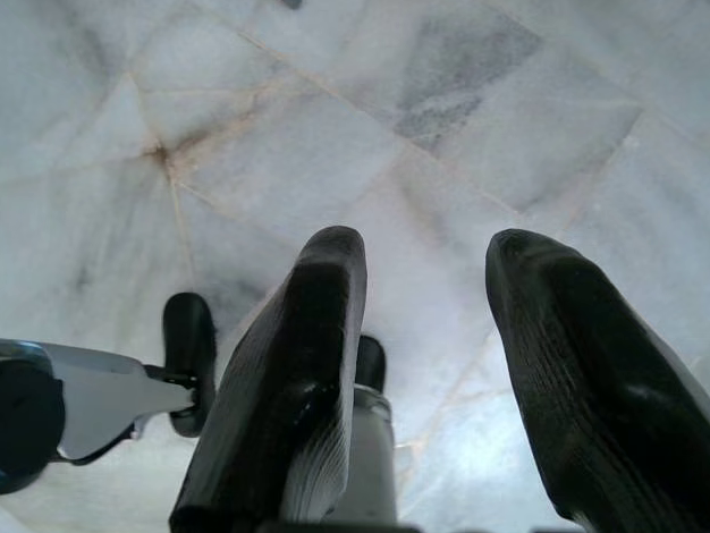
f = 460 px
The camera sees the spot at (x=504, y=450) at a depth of 63.3 cm.
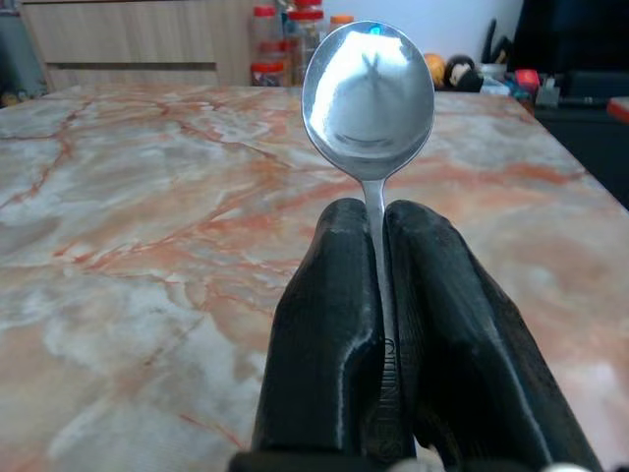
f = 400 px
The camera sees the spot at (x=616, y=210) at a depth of 34.9 cm.
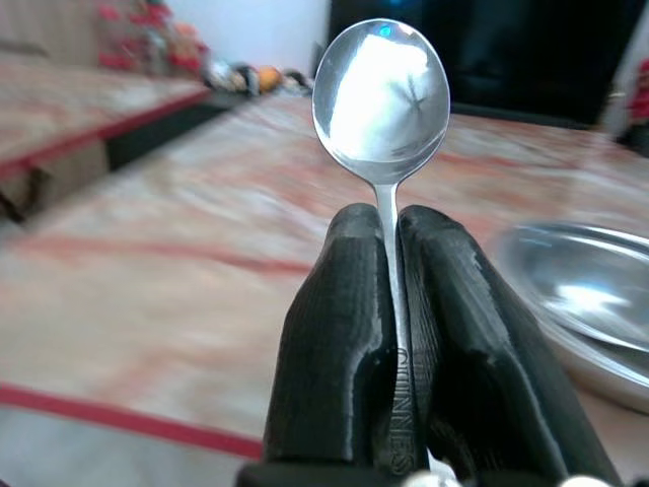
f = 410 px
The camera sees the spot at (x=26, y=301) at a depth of 25.5 cm.
